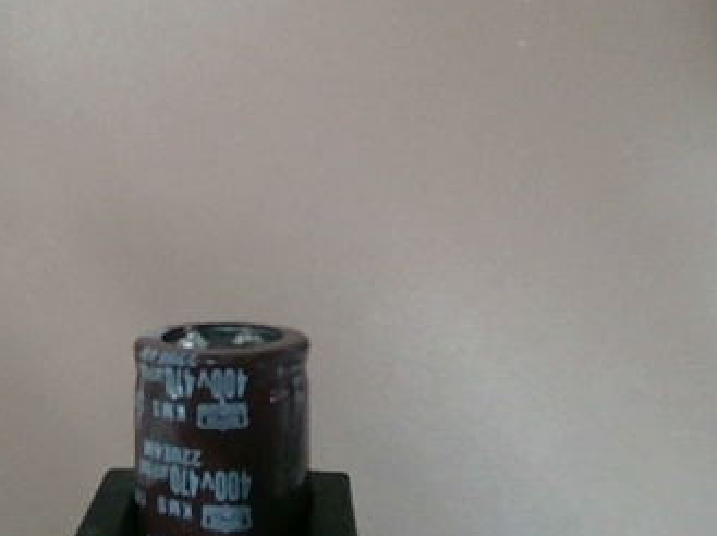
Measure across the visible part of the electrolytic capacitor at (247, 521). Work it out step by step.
Actual span ≈ 2.8 cm
Opposite edges: (138, 523), (308, 521)
Apparent span = √((308 − 138)² + (523 − 521)²) = 170 px
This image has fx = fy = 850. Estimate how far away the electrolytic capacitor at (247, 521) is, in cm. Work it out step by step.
Distance = focal length × actual span ÷ apparent span = 850 × 2.8 ÷ 170 = 14.0 cm
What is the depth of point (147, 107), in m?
0.41
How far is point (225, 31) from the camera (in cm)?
41.2
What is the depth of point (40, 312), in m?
0.42
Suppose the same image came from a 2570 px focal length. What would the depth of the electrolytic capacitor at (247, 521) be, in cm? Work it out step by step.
Distance = focal length × actual span ÷ apparent span = 2570 × 2.8 ÷ 170 = 42.3 cm
